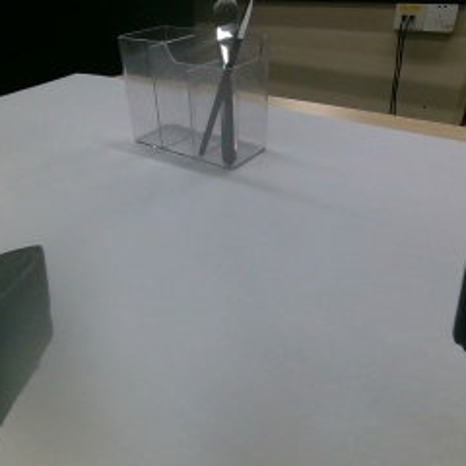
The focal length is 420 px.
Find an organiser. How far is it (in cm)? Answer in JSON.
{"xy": [195, 94], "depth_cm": 34.7}
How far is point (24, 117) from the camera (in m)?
0.518
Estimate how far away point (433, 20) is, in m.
1.250
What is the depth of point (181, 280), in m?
0.249
